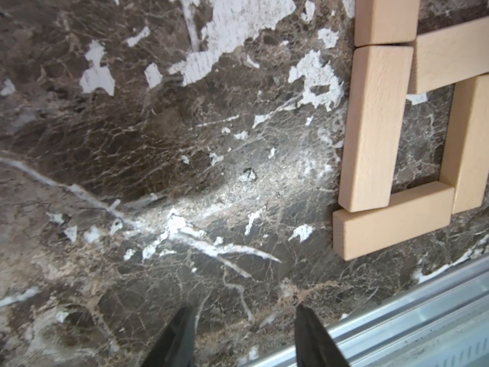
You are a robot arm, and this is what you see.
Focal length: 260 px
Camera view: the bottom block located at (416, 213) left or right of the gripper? right
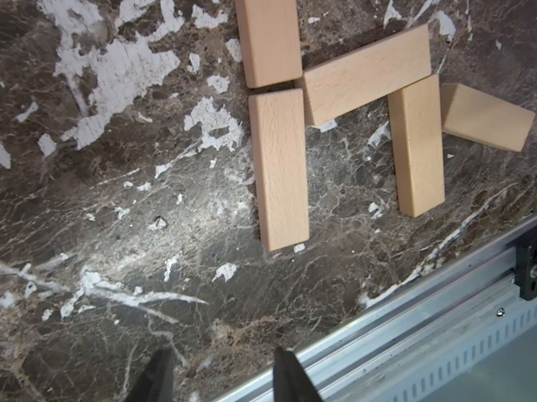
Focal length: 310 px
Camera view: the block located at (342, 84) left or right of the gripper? right
